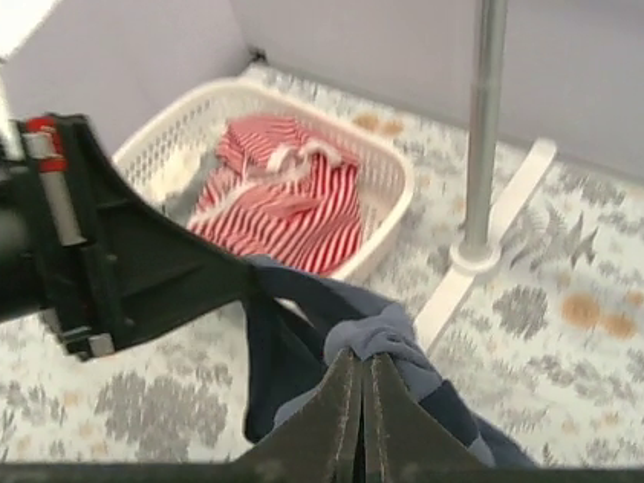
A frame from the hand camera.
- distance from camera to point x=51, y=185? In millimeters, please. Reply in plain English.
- The camera is separated from point x=51, y=185 by 237 mm.
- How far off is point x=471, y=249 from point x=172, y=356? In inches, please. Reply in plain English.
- The segment joining point x=172, y=356 and point x=471, y=249 has a length of 13.7 in.
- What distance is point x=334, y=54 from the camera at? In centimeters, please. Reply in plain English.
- Point x=334, y=54 sits 87.5 cm from the camera.
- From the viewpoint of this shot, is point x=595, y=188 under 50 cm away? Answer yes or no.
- No
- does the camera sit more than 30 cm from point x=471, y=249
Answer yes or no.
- Yes
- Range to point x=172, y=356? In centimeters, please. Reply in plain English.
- Seen from the camera, point x=172, y=356 lies at a depth of 67.2 cm.
